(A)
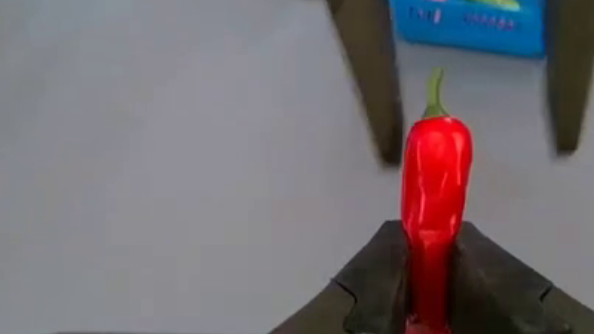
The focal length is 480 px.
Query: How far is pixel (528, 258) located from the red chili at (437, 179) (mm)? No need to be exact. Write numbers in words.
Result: Two hundred forty-one millimetres.
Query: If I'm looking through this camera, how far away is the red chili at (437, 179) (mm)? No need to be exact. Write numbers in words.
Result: Ninety-two millimetres.
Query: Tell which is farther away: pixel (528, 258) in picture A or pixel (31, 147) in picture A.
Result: Pixel (31, 147) in picture A.
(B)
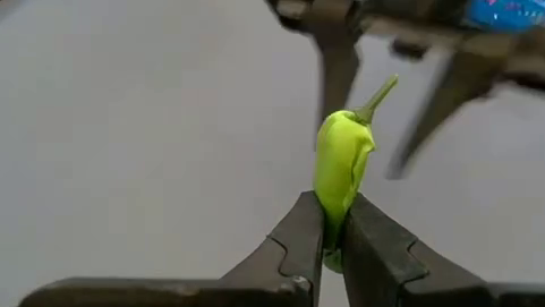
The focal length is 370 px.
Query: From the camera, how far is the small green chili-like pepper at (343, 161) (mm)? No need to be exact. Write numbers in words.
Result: Ninety-three millimetres.
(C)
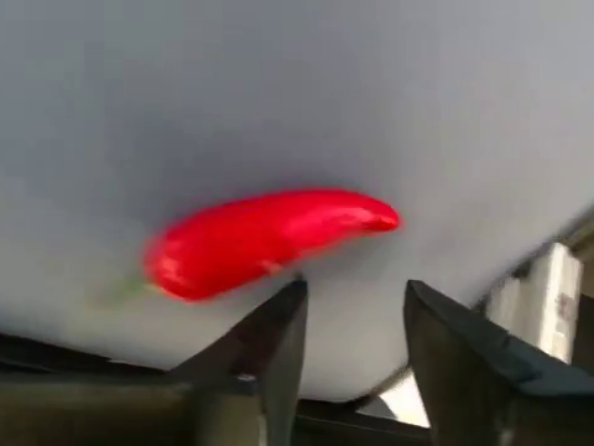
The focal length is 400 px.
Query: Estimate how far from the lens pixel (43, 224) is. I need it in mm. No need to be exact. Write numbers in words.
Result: Eighty-six millimetres.
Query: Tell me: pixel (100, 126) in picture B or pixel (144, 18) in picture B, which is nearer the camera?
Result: Pixel (100, 126) in picture B.
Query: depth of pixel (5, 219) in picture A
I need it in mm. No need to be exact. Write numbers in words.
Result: Three hundred thirty-seven millimetres.
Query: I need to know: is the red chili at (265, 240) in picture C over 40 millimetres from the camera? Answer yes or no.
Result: Yes.
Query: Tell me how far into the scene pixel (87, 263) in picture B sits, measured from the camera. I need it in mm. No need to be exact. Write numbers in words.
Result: Two hundred seventy-four millimetres.
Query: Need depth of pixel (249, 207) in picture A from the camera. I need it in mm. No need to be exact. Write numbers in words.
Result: Three hundred twenty-seven millimetres.
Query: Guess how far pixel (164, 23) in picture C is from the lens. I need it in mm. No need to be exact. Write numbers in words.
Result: Sixty-five millimetres.
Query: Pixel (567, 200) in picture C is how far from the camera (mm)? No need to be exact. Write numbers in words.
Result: One hundred thirteen millimetres.
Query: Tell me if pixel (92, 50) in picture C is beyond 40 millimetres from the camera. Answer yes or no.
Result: Yes.
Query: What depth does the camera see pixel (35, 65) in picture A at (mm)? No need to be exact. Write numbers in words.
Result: Four hundred one millimetres.
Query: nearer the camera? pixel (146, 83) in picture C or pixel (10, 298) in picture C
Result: Pixel (146, 83) in picture C.
